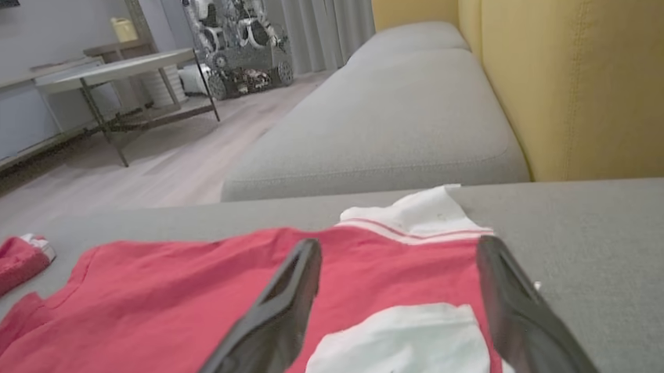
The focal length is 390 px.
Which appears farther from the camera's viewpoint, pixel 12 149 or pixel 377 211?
pixel 12 149

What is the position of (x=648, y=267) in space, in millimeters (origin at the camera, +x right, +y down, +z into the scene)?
(236, 59, 250)

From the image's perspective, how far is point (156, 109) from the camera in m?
3.37

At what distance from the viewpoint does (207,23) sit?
364.0cm

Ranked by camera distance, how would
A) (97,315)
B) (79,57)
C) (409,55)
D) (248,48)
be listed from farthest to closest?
(248,48), (79,57), (409,55), (97,315)

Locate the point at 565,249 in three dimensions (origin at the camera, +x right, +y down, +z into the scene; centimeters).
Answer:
(19.1, 5.1, 28.8)

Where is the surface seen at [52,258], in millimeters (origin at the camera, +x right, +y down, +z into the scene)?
(-327, 86, 494)

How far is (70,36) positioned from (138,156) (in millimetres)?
1352

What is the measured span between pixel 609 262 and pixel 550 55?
362mm

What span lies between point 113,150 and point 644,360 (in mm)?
2830

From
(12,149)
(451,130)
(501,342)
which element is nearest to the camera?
(501,342)

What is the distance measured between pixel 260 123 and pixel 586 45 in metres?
2.15

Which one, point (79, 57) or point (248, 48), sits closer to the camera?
point (79, 57)

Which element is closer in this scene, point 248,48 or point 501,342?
point 501,342

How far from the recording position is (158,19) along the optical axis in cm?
388.7

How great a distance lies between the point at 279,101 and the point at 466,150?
2.47 meters

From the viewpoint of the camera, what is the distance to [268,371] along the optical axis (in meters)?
0.07

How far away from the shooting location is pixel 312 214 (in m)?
0.46

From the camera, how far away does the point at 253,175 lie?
727 mm

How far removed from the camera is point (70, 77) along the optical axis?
83.10 inches

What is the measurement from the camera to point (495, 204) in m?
0.38

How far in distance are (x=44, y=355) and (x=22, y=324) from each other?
4.8 centimetres

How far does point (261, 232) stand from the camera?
38.4cm
